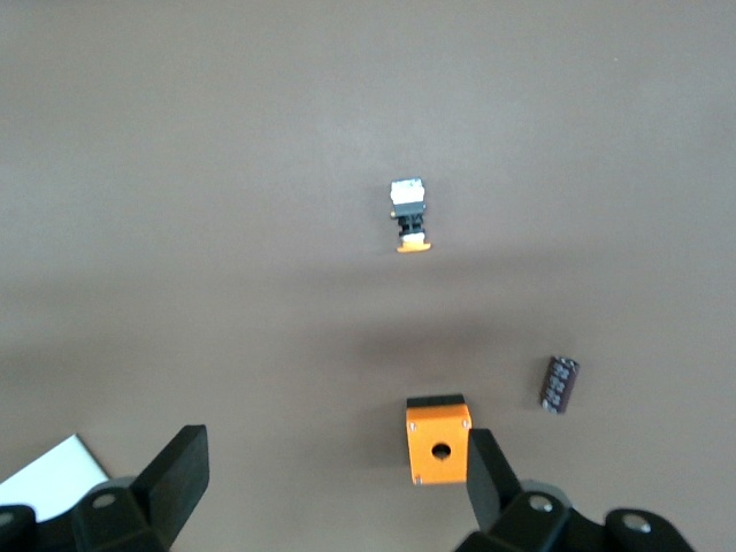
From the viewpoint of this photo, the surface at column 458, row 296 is 0.53 m away.
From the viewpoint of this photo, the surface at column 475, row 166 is 0.50 m away.
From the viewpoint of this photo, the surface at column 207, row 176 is 0.53 m away.
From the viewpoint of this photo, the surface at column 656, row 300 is 0.51 m away.
